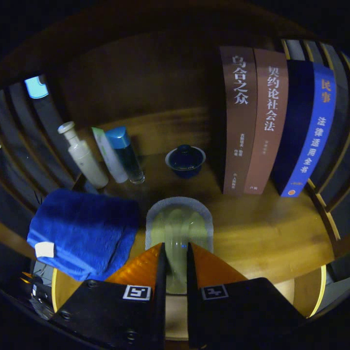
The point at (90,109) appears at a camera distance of 32.0 cm.
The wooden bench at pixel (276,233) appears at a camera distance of 19.6 cm.
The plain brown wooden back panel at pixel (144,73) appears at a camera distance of 25.7 cm.
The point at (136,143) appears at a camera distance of 39.3 cm.
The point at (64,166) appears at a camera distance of 31.7 cm.
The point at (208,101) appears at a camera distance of 29.8 cm.
